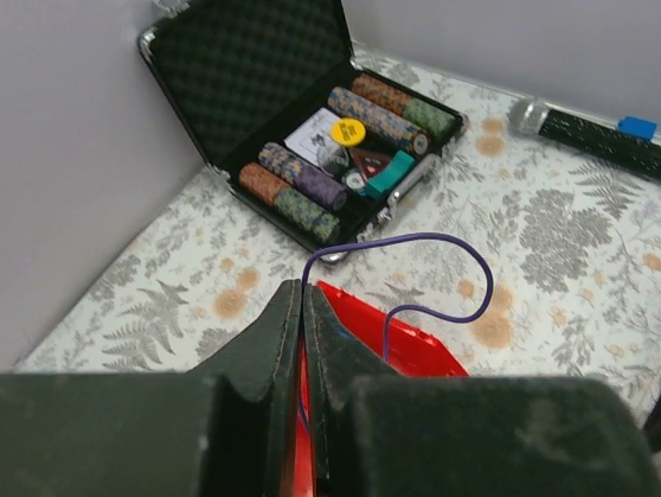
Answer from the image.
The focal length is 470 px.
depth check: pixel (25, 253) beyond pixel (383, 81)? (yes/no) -> No.
depth check: pixel (57, 68) beyond pixel (412, 134)? (yes/no) -> No.
What depth does the camera see pixel (547, 240) at? -> Around 59.1 cm.
What distance is pixel (511, 339) from the camera at? -> Maybe 53.2 cm.
How far into the scene is pixel (429, 271), counting from the camera? -> Its depth is about 58.3 cm.
distance pixel (429, 271) and pixel (383, 81) -> ~31.2 cm
